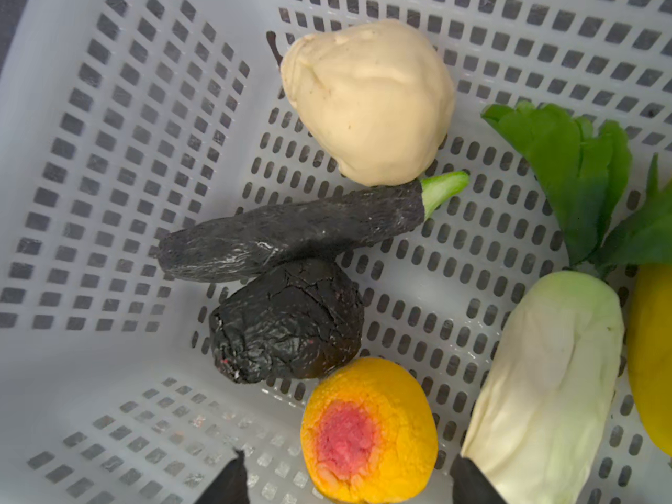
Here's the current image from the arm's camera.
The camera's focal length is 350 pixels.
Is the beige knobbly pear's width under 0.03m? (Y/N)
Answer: N
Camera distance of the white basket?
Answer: 0.138m
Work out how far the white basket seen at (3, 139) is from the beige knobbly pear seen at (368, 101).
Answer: 0.144m
